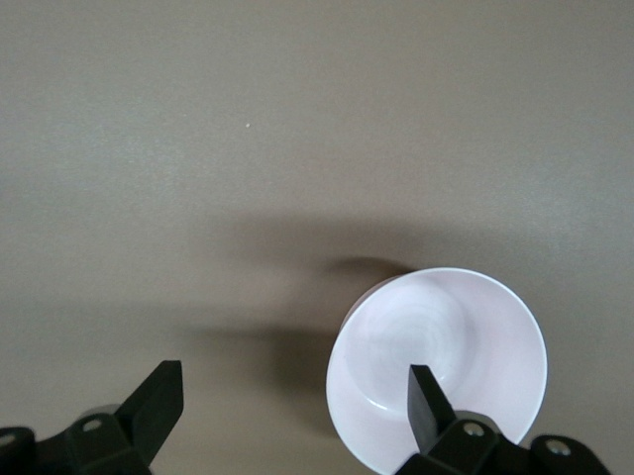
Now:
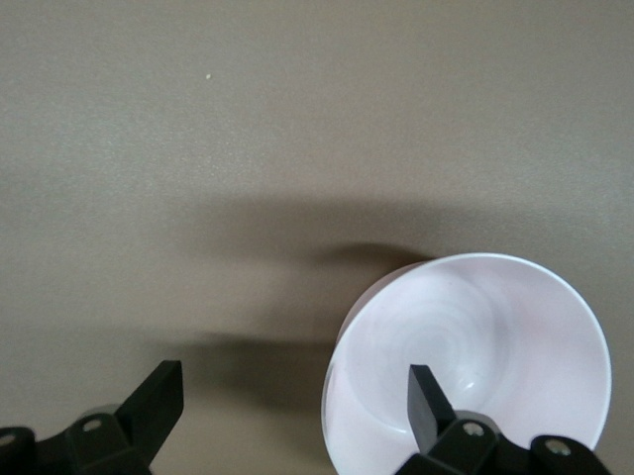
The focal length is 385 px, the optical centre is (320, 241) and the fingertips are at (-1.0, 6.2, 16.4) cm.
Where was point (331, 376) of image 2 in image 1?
[333, 361]
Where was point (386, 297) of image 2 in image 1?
[379, 300]
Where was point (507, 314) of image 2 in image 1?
[475, 318]
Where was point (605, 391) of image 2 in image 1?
[543, 380]
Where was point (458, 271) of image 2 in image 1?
[436, 282]
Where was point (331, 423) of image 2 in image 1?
[333, 400]
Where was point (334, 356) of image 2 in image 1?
[335, 346]
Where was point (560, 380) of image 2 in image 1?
[512, 372]
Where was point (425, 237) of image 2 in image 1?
[411, 254]
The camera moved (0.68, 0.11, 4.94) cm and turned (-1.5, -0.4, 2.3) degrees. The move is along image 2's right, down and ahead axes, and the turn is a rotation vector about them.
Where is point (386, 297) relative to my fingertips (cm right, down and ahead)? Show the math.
In image 1: (379, 300)
Lens distortion: small
With the camera's turn undone = (379, 300) rotated by (1.5, 0.4, -2.3) degrees = (384, 287)
Shift in y = 287 - 297 = -10 px
Pixels from centre = 287 - 241 = 46 px
Depth = (focal length × move down - pixels from centre × move ahead) / shift = (385 × 0.11 - 46 × 4.94) / (-10) = (42.35 - 227.24) / (-10) = -184.89 / (-10) = 18.5 cm
Right of the camera = (x - centre x) × depth / focal length = (386 - 320) × 18.5 / 385 = 3.2 cm
Down from the camera = (y - centre y) × depth / focal length = (297 - 241) × 18.5 / 385 = 2.7 cm
From the fingertips = (right, down, depth) - fingertips = (3.2, 2.7, 18.5) - (-1.0, 6.2, 16.4) = (4.2, -3.5, 2.1) cm
Between the fingers? no
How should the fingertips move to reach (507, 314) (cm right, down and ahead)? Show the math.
In image 1: (475, 318)
Lens distortion: small
With the camera's turn undone = (475, 318) rotated by (1.5, 0.4, -2.3) degrees = (480, 301)
Shift in x = 480 - 507 = -27 px
Pixels from centre = 480 - 320 = 160 px
Depth = (focal length × move right - pixels from centre × move ahead) / shift = (385 × 0.68 - 160 × 4.94) / (-27) = (261.8 - 790.4) / (-27) = -528.6 / (-27) = 19.6 cm
Right of the camera = (x - centre x) × depth / focal length = (507 - 320) × 19.6 / 385 = 9.5 cm
Down from the camera = (y - centre y) × depth / focal length = (314 - 241) × 19.6 / 385 = 3.7 cm
From the fingertips = (right, down, depth) - fingertips = (9.5, 3.7, 19.6) - (-1.0, 6.2, 16.4) = (10.5, -2.5, 3.2) cm
Between the fingers? no
